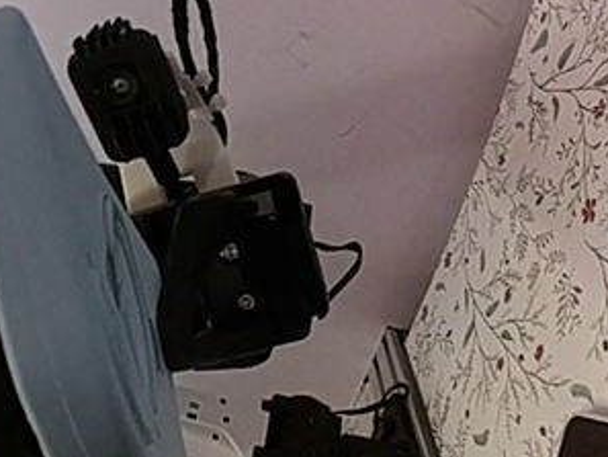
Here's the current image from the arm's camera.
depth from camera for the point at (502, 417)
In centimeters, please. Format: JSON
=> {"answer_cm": 50.5}
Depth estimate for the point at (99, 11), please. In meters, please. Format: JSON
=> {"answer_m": 0.676}
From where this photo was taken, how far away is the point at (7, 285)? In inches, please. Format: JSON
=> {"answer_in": 3.2}
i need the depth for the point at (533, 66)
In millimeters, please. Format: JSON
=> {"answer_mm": 613}
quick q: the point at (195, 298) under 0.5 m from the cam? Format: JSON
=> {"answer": true}
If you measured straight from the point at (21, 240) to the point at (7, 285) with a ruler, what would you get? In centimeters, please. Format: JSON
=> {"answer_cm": 0.6}
